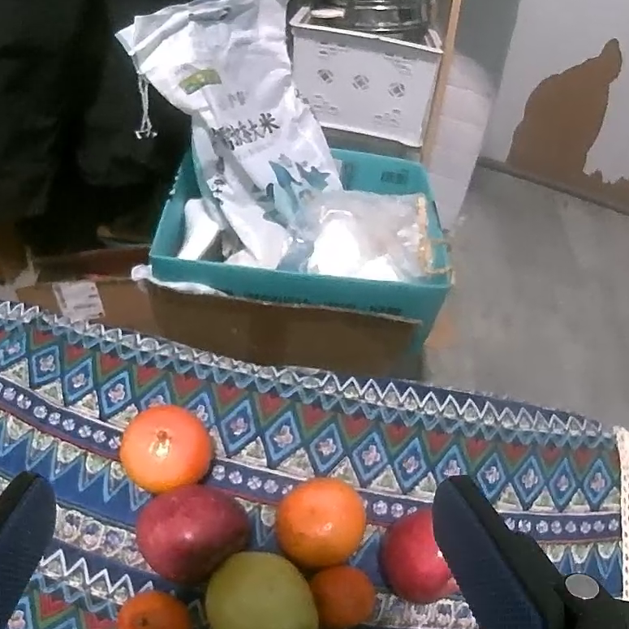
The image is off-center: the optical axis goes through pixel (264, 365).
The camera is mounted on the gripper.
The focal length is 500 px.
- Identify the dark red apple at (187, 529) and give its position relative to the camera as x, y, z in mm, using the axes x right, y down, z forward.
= (-36, 113, 292)
